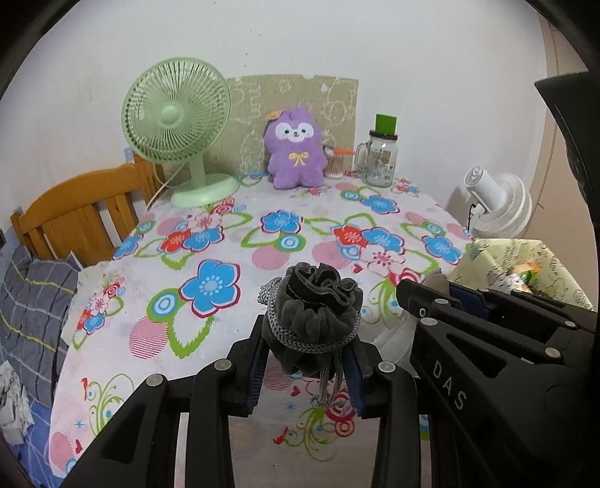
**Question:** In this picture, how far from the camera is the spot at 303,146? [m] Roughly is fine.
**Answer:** It's about 0.48 meters away.

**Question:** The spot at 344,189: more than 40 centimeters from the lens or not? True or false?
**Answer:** true

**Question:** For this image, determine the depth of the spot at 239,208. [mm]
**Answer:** Roughly 438 millimeters.

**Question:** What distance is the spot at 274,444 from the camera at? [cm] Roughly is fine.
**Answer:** The spot at 274,444 sits about 14 centimeters away.

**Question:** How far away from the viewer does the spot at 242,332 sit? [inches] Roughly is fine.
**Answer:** Roughly 9 inches from the viewpoint.

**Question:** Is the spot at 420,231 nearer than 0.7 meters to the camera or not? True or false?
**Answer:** true

